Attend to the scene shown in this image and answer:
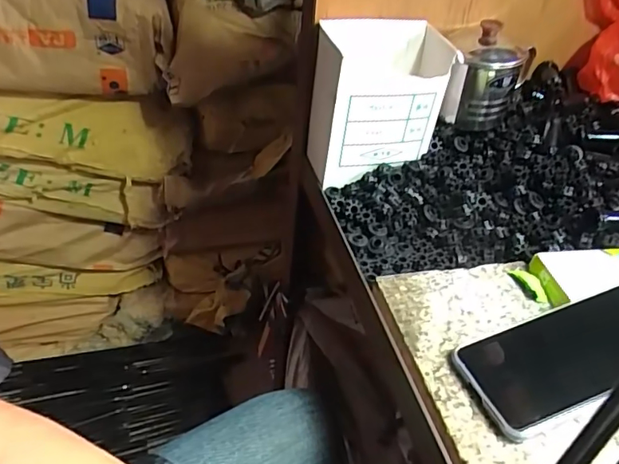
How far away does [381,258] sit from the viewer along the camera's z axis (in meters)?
0.475

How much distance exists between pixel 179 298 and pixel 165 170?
41.7cm

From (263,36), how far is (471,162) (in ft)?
1.944

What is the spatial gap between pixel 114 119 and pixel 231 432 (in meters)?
0.751

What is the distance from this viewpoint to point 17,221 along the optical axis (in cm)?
109.7

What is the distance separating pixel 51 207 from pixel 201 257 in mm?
348

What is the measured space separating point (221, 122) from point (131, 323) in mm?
587

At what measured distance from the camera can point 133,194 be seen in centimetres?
108.0

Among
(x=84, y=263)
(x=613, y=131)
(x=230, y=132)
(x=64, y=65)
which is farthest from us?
(x=84, y=263)

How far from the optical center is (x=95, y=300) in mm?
1296

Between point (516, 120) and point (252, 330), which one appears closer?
point (516, 120)

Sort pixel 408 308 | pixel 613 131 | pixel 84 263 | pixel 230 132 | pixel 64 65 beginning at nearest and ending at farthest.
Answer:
pixel 408 308
pixel 613 131
pixel 64 65
pixel 230 132
pixel 84 263

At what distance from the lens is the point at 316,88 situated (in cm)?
53.8

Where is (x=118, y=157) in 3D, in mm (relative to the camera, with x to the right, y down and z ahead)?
(-376, -147, 1014)

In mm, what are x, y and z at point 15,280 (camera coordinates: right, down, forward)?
(-687, 113, 1203)

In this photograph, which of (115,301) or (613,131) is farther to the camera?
(115,301)

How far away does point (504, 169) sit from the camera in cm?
53.1

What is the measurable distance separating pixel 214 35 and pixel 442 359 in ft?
2.614

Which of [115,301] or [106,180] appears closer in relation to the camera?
[106,180]

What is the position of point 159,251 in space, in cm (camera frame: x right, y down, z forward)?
(-35.7, 4.7, 122.9)

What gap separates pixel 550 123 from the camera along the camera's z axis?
549 millimetres

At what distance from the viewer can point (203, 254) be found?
1255mm

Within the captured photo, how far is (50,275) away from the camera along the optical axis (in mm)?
1221
